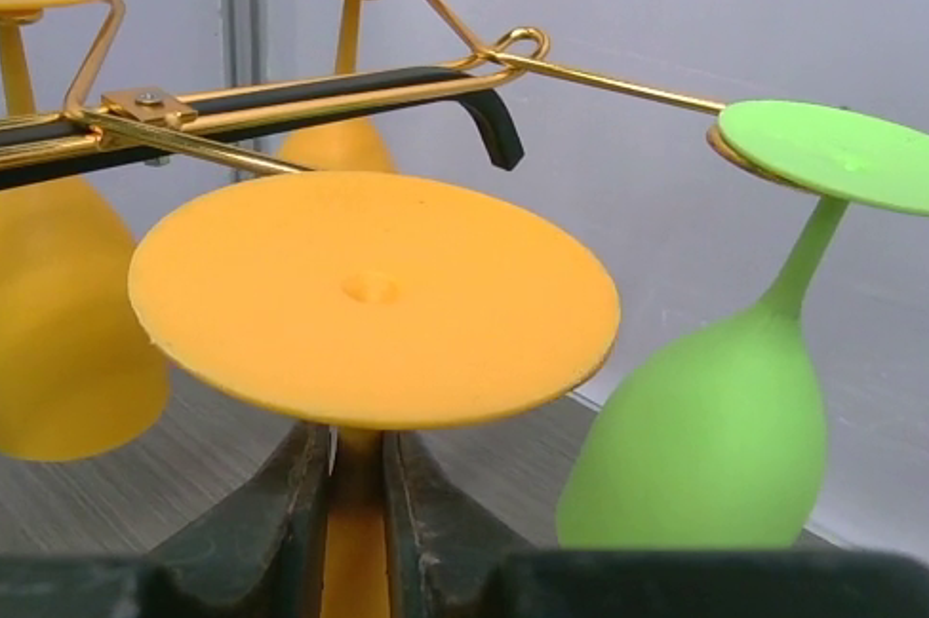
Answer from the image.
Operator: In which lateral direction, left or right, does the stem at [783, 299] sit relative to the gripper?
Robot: right
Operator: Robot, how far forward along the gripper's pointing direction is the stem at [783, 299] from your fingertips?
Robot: around 74 mm
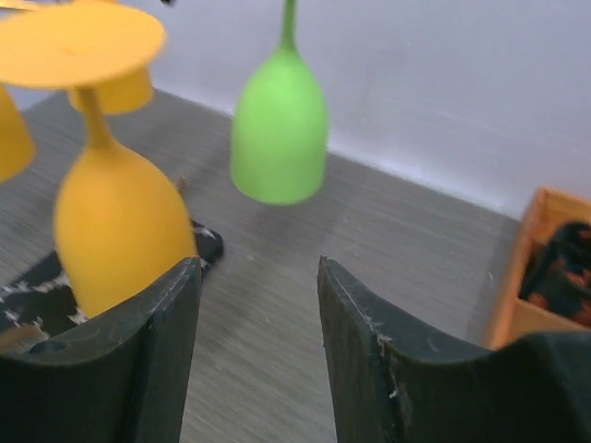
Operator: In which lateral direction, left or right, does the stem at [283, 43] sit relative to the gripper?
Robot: right
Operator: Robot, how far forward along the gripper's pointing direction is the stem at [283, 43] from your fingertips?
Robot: around 199 mm
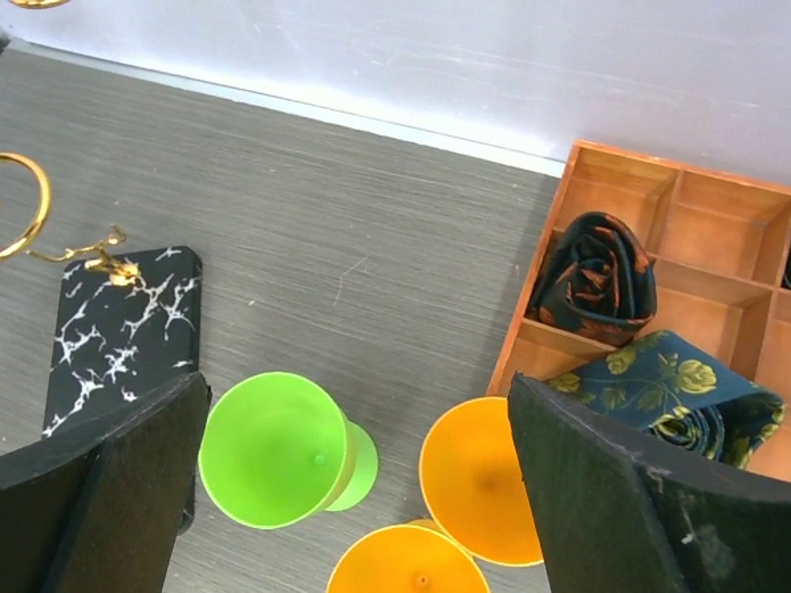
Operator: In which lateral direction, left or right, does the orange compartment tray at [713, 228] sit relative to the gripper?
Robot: right
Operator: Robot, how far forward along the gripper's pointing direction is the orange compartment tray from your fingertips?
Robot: around 269 mm
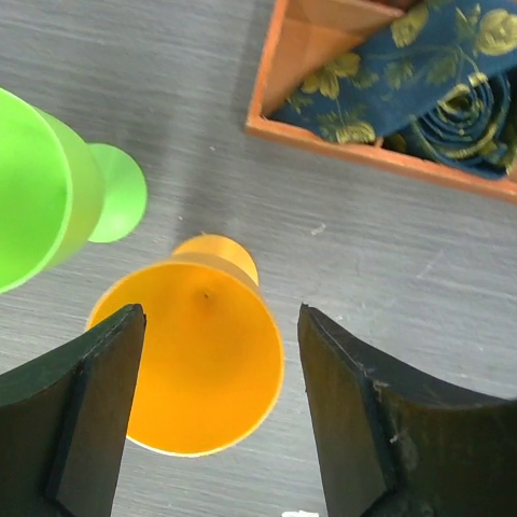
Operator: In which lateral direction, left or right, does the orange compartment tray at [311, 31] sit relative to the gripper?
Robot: right
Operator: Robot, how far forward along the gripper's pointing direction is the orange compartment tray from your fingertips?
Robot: around 239 mm
